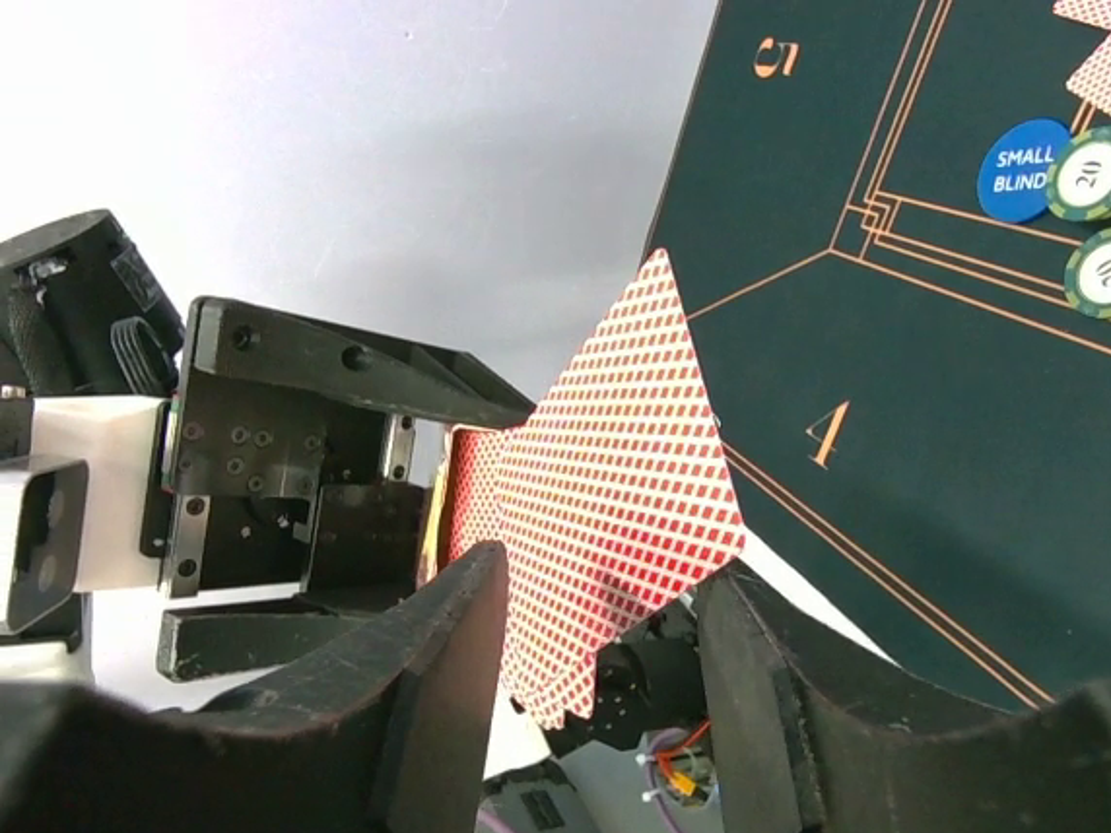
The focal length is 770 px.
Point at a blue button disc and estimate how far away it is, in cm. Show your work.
Location: (1012, 183)
Edge pixels: (1002, 220), (1036, 121)
Size in pixels = √((1036 - 1002)² + (220 - 121)²) = 105 px
Actual size ≈ 4.7 cm
Depth = focal length · actual size / size in pixels = 770 · 4.7 / 105 = 34.5 cm
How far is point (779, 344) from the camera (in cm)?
51.6
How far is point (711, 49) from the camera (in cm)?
59.8
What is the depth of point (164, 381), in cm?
28.7
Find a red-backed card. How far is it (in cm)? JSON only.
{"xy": [614, 494], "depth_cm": 15.4}
